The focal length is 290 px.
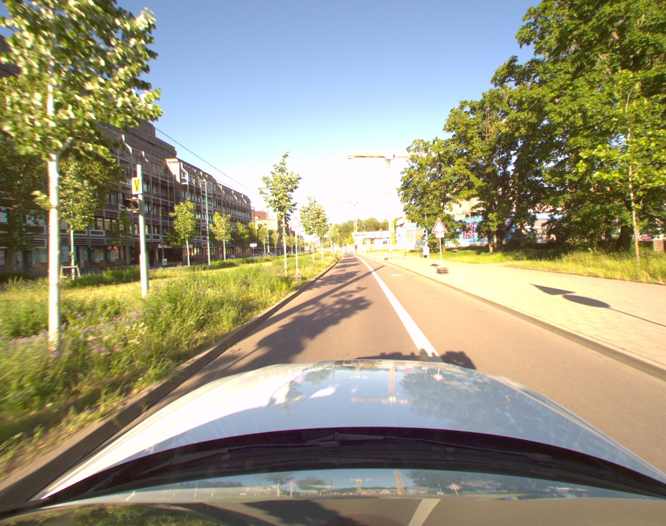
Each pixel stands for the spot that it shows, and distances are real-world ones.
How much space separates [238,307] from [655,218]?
17.6 m

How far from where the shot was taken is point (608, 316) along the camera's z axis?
206 inches

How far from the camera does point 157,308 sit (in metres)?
5.38

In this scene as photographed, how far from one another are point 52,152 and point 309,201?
21438 mm

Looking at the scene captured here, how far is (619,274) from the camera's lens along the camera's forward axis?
31.0ft

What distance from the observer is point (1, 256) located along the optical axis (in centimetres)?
3374

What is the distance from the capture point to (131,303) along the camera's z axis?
695 centimetres

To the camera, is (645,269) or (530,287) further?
(645,269)

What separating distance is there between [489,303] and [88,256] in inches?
2007

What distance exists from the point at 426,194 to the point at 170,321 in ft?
101

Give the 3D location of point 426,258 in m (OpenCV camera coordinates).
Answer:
(10.06, -0.46, 30.85)

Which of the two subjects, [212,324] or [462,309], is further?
[462,309]

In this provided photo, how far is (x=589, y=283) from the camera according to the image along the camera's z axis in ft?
29.3

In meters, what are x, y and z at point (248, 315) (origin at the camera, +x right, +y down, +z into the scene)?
(-1.81, 1.12, 6.67)

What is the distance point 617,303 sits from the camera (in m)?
6.01

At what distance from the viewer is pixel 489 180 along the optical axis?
26.1 meters

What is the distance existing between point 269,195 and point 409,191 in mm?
23604

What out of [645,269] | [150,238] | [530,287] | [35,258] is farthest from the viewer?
[150,238]

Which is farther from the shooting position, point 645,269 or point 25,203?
point 25,203

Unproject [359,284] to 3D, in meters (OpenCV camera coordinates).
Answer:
(1.18, 0.90, 12.54)

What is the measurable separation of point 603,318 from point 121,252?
46.5 m

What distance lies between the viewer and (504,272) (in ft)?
44.4

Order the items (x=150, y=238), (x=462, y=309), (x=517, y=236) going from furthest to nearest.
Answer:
(x=150, y=238) > (x=517, y=236) > (x=462, y=309)
